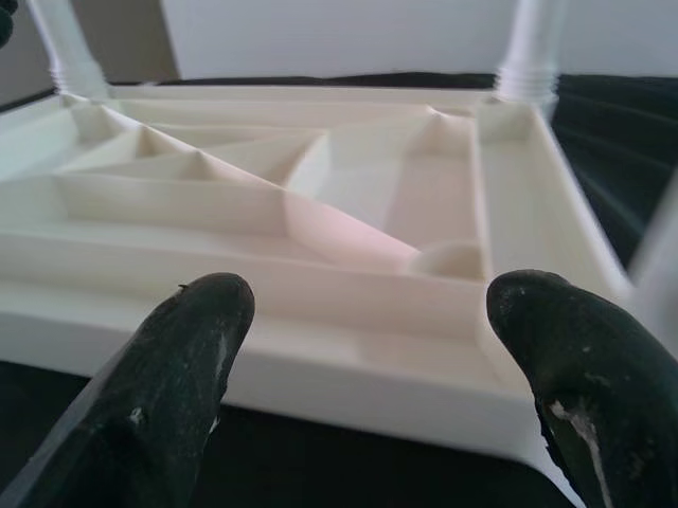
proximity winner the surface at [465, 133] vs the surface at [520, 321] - The surface at [520, 321].
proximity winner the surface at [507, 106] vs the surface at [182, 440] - The surface at [182, 440].
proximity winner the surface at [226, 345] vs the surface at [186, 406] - The surface at [186, 406].
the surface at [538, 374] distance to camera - 8 cm.
